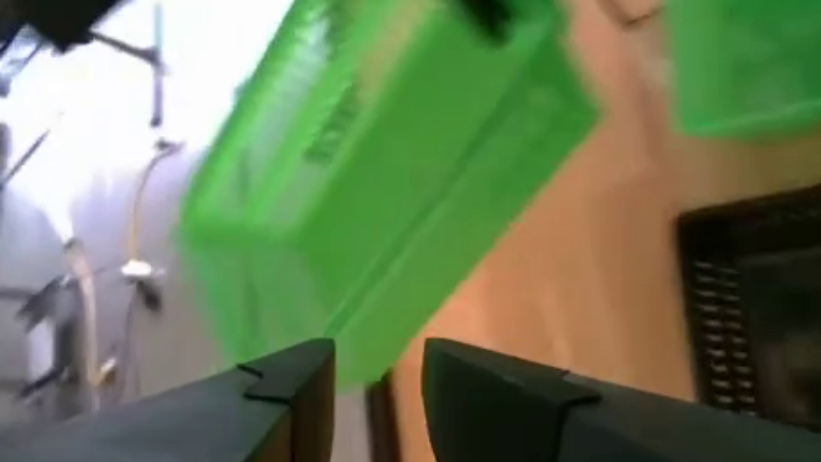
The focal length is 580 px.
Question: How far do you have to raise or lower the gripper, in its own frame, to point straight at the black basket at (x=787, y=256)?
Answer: 3.5 cm down

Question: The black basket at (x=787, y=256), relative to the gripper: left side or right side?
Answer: right

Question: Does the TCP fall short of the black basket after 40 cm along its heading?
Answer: no

